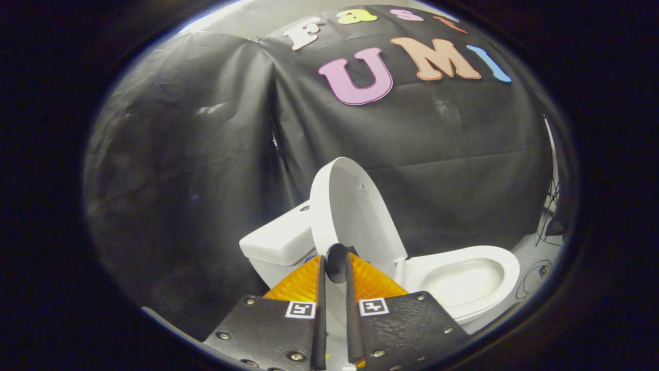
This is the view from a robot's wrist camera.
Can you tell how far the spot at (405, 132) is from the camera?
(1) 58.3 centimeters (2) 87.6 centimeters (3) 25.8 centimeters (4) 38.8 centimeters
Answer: 4
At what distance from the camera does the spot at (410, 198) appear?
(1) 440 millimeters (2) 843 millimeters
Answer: 1
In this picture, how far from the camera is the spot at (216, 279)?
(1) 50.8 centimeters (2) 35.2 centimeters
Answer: 2
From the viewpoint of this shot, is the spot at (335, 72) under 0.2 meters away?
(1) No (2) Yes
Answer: 1
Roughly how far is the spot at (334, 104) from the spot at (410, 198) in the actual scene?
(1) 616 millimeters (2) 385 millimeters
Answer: 2
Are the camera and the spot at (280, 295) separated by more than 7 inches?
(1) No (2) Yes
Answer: 1
